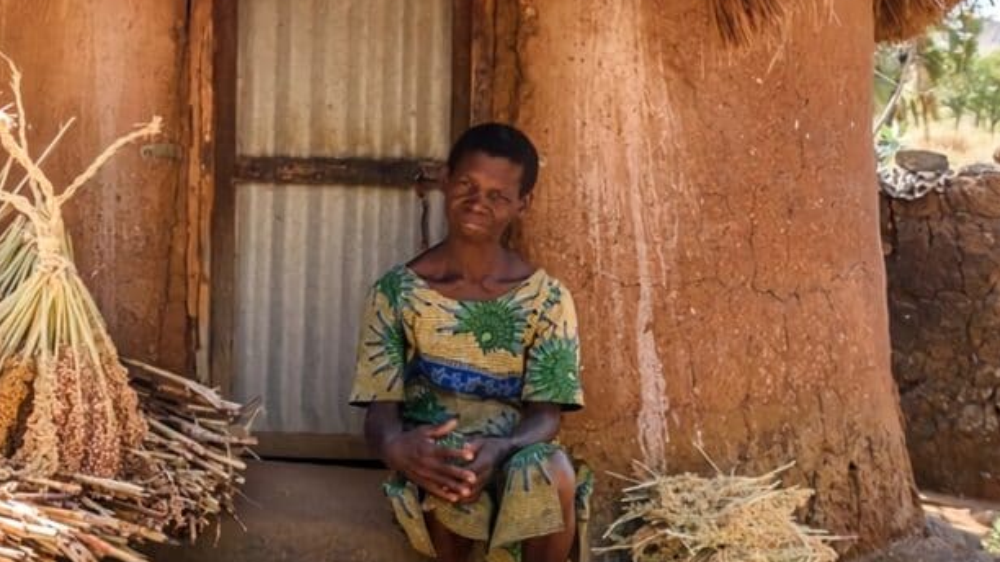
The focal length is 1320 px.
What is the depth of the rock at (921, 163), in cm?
568.0
